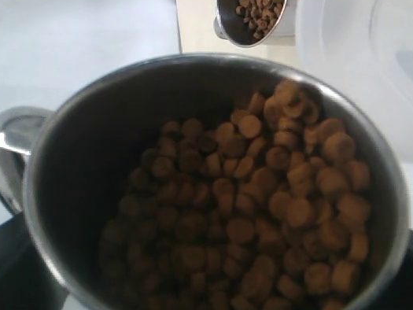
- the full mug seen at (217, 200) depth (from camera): 4.3 inches.
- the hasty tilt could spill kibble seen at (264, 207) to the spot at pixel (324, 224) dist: 0.7 inches.
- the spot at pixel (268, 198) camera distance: 4.2 inches.
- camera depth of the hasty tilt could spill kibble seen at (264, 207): 4.2 inches.
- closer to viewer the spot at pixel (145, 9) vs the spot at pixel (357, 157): The spot at pixel (357, 157).
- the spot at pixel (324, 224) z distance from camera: 3.8 inches.
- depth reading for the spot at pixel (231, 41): 11.4 inches.
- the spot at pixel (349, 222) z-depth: 3.7 inches.
